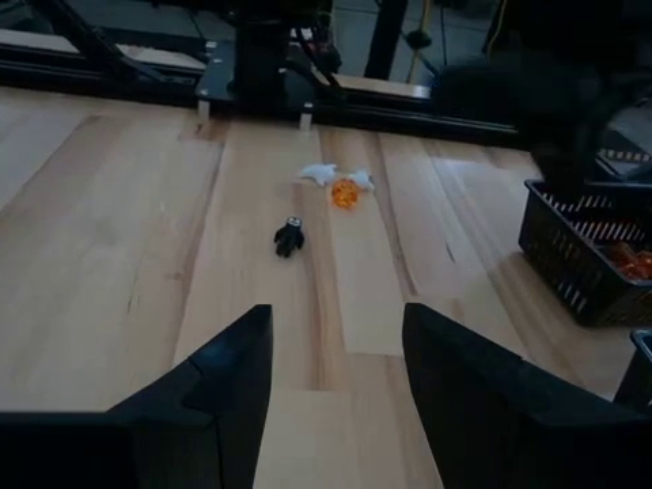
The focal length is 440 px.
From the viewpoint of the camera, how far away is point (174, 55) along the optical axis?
0.581 m

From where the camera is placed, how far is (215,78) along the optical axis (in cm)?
47.5

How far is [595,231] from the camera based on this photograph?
1.234 feet

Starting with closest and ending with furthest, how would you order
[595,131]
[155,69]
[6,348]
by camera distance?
[6,348]
[595,131]
[155,69]

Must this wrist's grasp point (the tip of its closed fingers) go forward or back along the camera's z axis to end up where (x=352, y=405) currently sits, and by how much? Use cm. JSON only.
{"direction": "forward", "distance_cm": 11.3}

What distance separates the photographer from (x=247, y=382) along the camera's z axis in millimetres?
76

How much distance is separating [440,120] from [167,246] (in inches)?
13.94

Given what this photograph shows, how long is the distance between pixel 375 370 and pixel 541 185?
0.198 m

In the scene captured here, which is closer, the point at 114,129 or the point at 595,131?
the point at 595,131

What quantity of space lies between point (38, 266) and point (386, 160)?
31.7cm

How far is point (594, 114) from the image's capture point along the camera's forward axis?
0.253 m

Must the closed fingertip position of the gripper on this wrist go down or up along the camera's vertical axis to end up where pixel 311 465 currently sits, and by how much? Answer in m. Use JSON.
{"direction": "down", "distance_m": 0.080}

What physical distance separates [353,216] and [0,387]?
0.835 ft

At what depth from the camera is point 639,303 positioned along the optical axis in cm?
28.0

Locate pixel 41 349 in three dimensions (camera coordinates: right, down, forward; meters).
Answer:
(-0.144, 0.053, 0.211)

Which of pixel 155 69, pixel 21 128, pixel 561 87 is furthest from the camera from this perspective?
pixel 155 69

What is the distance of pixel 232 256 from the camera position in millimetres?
293

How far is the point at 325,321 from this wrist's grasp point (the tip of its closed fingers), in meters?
0.156

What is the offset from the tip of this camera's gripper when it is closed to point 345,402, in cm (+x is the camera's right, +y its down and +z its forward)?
(0.7, 6.1, 11.3)

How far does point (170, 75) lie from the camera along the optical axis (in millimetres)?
477

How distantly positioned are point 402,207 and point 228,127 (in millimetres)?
198

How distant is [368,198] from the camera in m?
0.381

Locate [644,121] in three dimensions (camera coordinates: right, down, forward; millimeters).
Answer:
(2370, -918, 3414)

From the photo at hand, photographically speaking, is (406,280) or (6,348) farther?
(406,280)

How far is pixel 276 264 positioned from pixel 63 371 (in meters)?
0.139

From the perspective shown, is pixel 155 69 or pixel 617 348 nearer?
pixel 617 348

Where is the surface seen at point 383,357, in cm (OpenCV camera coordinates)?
(3.2, 6.4, 24.9)
